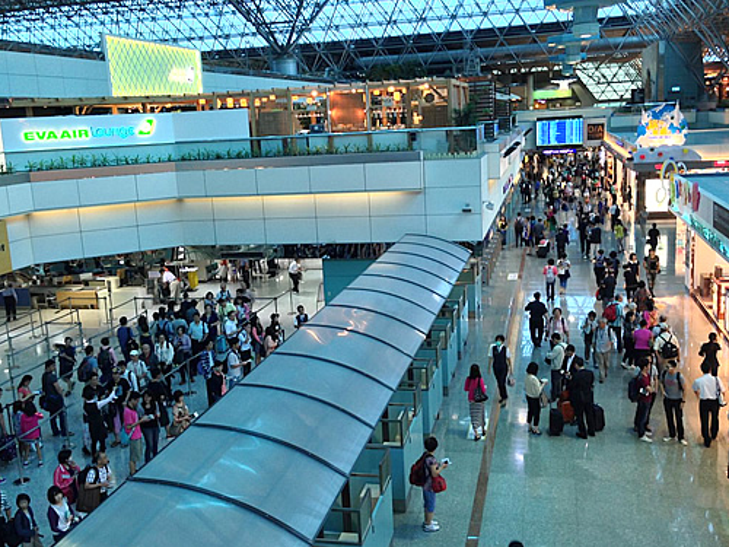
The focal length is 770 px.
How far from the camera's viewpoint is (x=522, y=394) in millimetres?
14003

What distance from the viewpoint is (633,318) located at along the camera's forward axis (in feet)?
50.6

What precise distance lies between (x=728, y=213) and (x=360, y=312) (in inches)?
261

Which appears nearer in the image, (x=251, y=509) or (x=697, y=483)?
(x=251, y=509)

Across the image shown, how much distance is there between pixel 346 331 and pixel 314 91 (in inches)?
824

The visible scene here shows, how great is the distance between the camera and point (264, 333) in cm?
1631

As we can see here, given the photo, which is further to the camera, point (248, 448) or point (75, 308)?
point (75, 308)

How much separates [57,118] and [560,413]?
50.0ft

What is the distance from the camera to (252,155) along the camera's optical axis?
2061 cm

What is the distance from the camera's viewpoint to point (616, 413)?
42.2 feet

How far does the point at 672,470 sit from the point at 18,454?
30.2 ft

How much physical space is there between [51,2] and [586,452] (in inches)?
2472

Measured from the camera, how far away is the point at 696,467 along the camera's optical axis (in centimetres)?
1057

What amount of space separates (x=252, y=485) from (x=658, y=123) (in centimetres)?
2786

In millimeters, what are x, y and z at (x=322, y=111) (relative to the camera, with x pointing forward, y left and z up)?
(30178, 1640, 6376)

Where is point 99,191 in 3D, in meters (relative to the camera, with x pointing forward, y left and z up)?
(19.93, 6.93, 2.14)

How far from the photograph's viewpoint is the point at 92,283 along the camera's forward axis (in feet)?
85.4

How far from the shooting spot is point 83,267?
93.8ft

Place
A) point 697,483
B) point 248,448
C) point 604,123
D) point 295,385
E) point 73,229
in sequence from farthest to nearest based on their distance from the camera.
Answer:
point 604,123 → point 73,229 → point 697,483 → point 295,385 → point 248,448

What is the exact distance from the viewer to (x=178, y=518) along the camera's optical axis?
5666mm

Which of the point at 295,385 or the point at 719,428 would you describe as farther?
the point at 719,428

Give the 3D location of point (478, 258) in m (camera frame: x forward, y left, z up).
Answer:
(21.43, -3.19, 0.41)

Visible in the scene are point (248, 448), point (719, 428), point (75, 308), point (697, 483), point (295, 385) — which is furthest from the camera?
point (75, 308)
